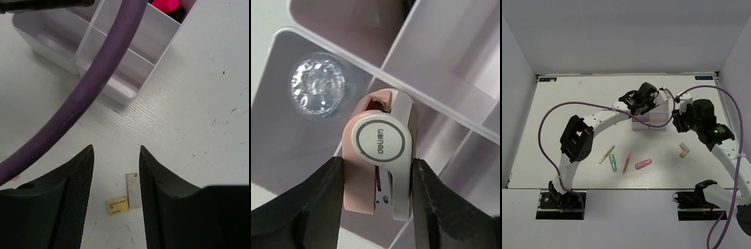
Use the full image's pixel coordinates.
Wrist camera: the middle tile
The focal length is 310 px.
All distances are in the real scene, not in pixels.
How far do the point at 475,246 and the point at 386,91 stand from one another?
11.0cm

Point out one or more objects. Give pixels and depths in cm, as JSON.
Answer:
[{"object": "compartment wall", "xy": [459, 108], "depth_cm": 15.5}]

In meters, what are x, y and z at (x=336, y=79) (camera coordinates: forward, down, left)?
(0.145, -0.021, 0.018)

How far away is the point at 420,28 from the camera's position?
15.1cm

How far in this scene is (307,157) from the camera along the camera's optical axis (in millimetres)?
202

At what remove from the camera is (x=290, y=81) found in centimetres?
15.1

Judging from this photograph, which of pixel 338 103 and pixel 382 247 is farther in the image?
pixel 382 247

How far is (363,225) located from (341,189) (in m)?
0.072

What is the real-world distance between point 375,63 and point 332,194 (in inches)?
2.80

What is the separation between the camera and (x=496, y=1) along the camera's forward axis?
8.40 inches

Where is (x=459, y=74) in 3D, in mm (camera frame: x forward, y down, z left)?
(236, -38, -64)

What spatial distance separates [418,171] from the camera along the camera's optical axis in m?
0.121

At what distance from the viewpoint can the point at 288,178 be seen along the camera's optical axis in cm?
19.8

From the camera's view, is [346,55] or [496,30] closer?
[346,55]

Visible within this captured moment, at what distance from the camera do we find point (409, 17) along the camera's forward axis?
13.9 centimetres

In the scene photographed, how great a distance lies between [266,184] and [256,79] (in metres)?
0.210

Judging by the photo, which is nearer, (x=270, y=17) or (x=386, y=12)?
(x=386, y=12)

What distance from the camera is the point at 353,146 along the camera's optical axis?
0.437 ft
